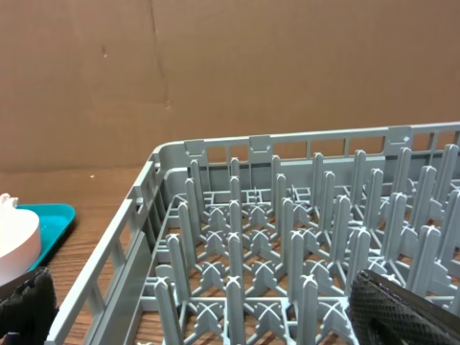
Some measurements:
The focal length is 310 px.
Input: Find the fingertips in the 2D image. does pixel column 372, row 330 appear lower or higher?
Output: In the 2D image, pixel column 372, row 330 appears lower than the fingertips.
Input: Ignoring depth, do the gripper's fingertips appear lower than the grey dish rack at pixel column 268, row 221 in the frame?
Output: Yes.
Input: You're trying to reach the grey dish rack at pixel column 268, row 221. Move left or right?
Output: From what I can see, right.
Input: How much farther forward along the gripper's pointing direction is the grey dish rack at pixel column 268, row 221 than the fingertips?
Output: Approximately 28.5 centimeters.
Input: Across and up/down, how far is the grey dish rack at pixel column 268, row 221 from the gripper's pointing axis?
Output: Move 9.0 centimeters to the right and 16.7 centimeters down.
